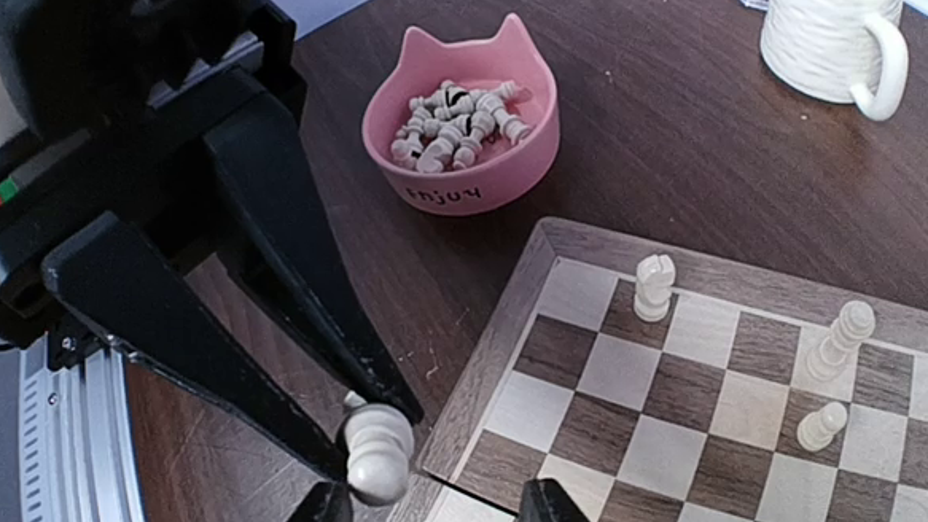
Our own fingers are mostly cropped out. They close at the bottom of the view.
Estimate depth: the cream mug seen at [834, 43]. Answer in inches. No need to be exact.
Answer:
10
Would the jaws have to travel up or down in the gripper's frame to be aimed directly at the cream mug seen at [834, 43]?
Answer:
up
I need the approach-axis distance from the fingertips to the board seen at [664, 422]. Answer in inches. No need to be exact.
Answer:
3
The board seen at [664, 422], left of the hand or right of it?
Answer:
right
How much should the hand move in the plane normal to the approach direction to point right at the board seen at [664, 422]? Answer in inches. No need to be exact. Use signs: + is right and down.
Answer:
4, 3
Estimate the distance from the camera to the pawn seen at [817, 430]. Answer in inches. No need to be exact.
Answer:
6
